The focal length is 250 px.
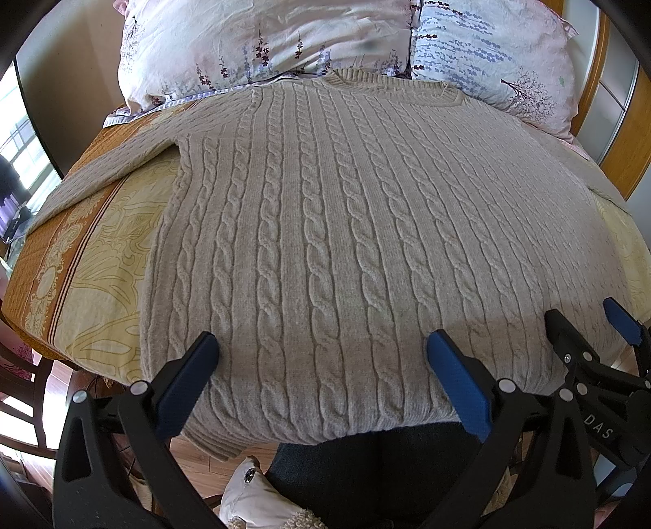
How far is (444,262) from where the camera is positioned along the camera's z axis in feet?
0.430

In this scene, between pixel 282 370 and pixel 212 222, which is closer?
pixel 282 370

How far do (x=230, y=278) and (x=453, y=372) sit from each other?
0.115 metres

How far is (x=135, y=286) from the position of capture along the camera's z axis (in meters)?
0.129

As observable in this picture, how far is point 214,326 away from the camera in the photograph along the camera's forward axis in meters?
0.113

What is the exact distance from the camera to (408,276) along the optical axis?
12.7 cm

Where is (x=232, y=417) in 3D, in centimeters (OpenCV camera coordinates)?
(-4.2, 7.0, 9.5)

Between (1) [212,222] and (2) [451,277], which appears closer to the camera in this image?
(2) [451,277]

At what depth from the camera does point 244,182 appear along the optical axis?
16.8 centimetres

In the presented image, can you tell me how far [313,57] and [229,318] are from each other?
0.375 m

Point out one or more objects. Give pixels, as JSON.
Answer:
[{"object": "beige cable-knit sweater", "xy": [333, 228]}]

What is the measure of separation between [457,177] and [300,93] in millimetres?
225

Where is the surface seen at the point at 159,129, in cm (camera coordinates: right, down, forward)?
(-22.3, -18.4, 24.7)

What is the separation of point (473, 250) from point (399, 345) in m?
0.078

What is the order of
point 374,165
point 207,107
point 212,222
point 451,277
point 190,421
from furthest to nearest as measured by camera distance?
point 207,107
point 374,165
point 212,222
point 451,277
point 190,421

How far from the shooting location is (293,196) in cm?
15.9

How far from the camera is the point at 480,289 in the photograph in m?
0.121

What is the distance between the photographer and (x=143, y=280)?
120 millimetres
